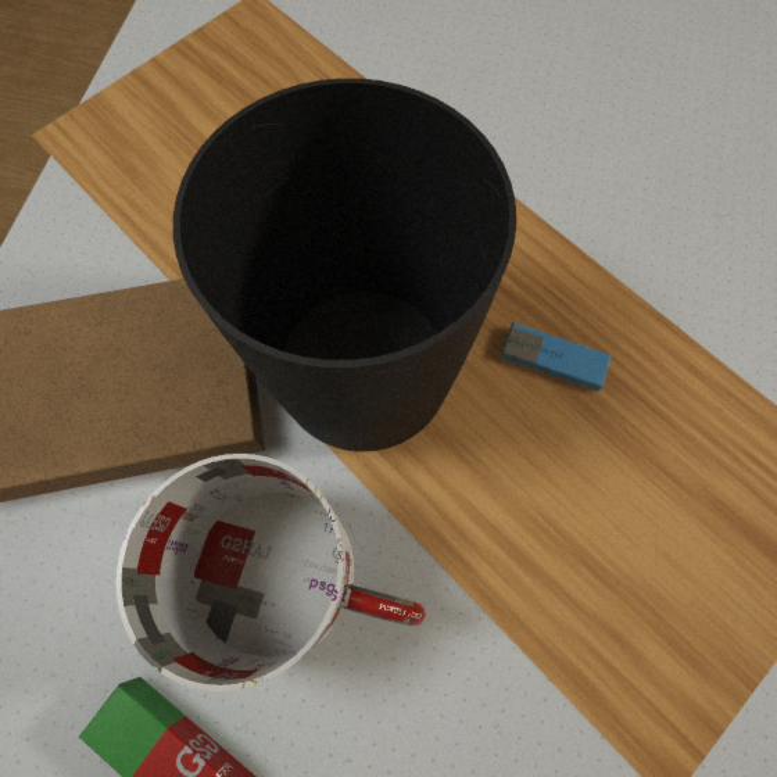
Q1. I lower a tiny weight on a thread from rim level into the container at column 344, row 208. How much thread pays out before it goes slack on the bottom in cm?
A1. 15.1

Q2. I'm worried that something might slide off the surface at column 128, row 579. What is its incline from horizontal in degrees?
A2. 89

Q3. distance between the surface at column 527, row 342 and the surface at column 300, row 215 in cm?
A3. 15.3

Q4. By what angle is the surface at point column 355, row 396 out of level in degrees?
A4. 88

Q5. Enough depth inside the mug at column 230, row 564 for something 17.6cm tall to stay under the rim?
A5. no

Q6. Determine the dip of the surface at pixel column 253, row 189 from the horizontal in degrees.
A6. 88

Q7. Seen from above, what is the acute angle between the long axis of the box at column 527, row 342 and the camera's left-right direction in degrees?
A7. 21

